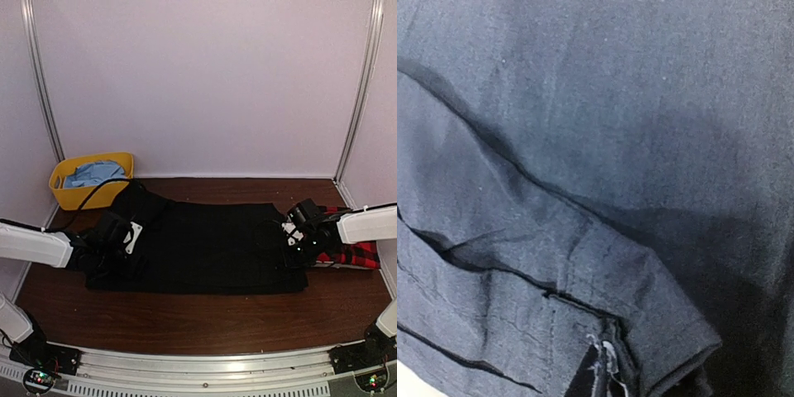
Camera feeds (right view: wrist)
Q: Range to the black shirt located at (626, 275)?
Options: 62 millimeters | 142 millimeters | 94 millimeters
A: 94 millimeters
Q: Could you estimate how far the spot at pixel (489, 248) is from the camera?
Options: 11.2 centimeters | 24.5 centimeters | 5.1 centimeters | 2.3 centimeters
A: 11.2 centimeters
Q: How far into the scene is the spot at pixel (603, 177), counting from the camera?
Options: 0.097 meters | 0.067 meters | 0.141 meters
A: 0.097 meters
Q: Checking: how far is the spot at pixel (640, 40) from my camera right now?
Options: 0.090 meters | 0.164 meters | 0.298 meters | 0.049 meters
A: 0.090 meters
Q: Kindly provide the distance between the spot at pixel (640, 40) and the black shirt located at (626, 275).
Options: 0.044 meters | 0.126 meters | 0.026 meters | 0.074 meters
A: 0.074 meters
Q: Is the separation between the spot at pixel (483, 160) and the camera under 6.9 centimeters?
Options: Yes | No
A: No
